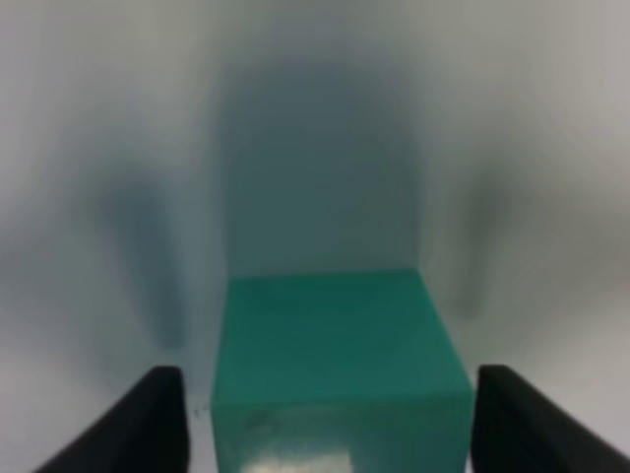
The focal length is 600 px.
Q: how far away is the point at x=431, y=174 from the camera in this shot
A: 14.6 cm
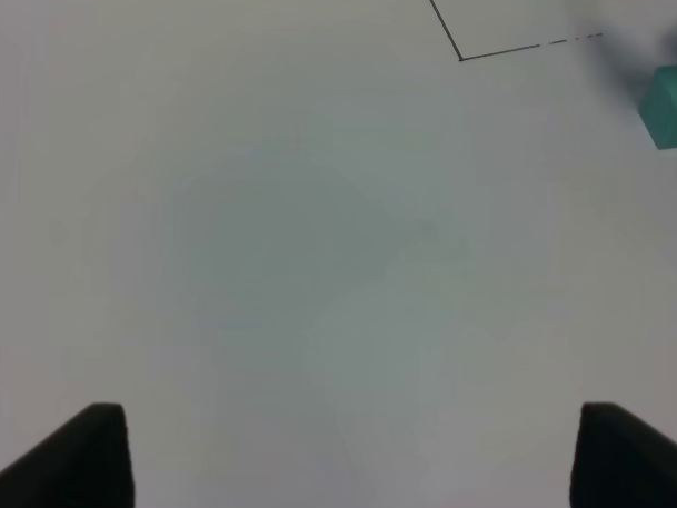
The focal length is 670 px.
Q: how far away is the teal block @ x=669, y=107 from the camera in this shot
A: 46.7 cm
